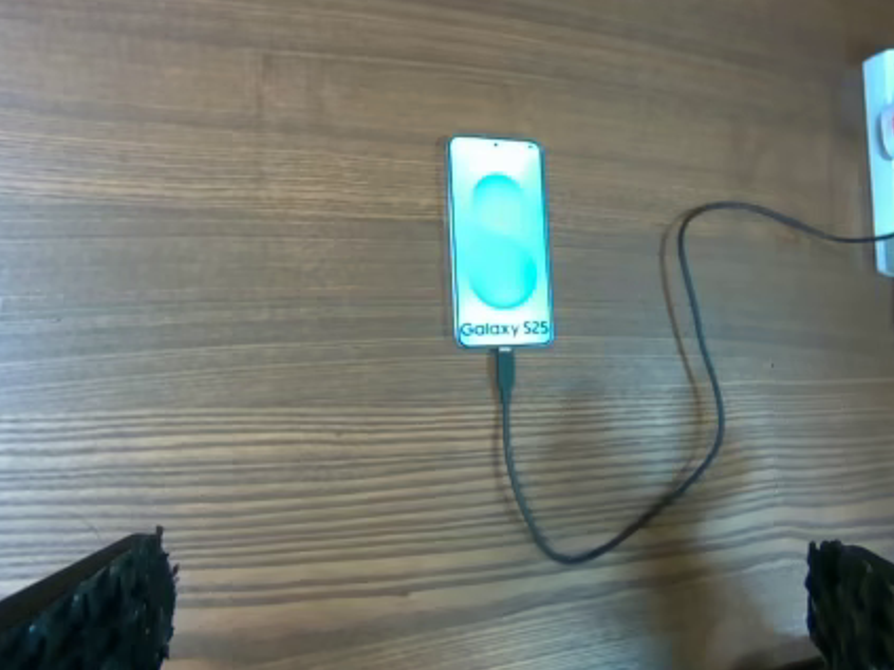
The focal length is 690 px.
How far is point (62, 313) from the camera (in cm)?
37.6
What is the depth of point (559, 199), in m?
0.501
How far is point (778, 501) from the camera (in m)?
0.553
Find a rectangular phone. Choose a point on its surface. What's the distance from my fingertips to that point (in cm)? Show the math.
Where the fingertips would meet: at (497, 576), depth ≈ 9.5 cm
Rectangular phone: at (495, 172), depth ≈ 47.5 cm
Ahead = object depth − fingertip depth = 47.5 − 9.5 = 38.0 cm
Right of the fingertips ≈ -0.5 cm
Down from the fingertips ≈ -14.6 cm
Total distance = √(ahead² + right² + down²) = √(38.0² + (-0.5)² + (-14.6)²) = 40.7 cm
